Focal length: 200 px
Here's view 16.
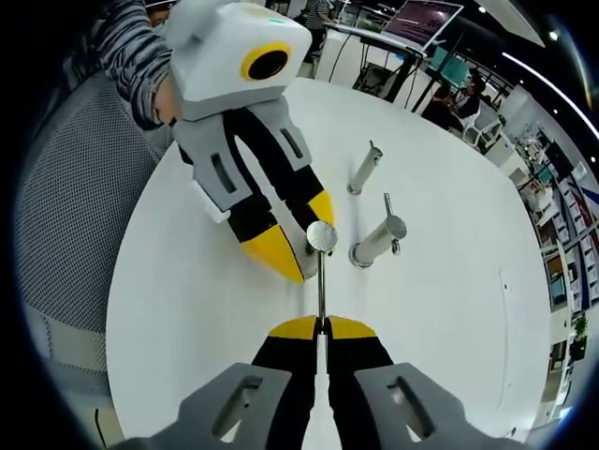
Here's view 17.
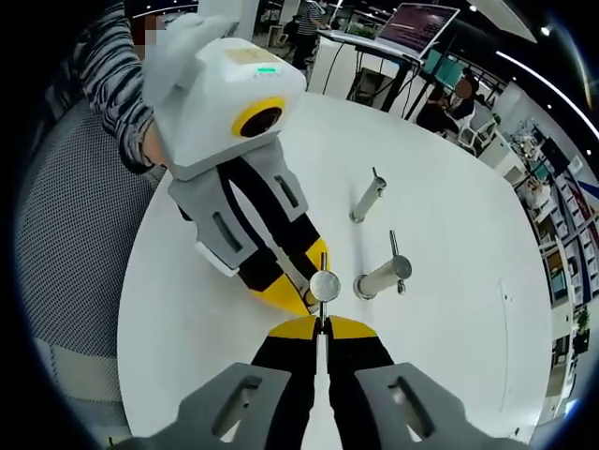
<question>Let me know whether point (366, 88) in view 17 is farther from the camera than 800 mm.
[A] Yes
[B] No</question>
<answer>[A] Yes</answer>
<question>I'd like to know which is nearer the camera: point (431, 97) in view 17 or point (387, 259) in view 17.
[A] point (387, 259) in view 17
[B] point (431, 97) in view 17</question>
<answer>[A] point (387, 259) in view 17</answer>
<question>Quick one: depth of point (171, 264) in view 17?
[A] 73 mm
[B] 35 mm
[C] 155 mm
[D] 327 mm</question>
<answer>[C] 155 mm</answer>
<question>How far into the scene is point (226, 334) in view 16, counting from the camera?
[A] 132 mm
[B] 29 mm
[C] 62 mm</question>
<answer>[A] 132 mm</answer>
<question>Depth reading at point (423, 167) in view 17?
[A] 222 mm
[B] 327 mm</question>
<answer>[B] 327 mm</answer>
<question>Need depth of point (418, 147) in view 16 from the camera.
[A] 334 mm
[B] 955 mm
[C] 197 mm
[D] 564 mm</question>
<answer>[A] 334 mm</answer>
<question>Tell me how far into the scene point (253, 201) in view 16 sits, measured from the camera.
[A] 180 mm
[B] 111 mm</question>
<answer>[B] 111 mm</answer>
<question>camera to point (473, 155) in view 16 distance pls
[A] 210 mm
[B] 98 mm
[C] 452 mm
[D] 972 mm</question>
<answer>[C] 452 mm</answer>
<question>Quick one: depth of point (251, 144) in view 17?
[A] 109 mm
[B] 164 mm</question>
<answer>[A] 109 mm</answer>
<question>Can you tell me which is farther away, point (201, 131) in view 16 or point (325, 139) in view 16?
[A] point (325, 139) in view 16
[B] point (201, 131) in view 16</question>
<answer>[A] point (325, 139) in view 16</answer>
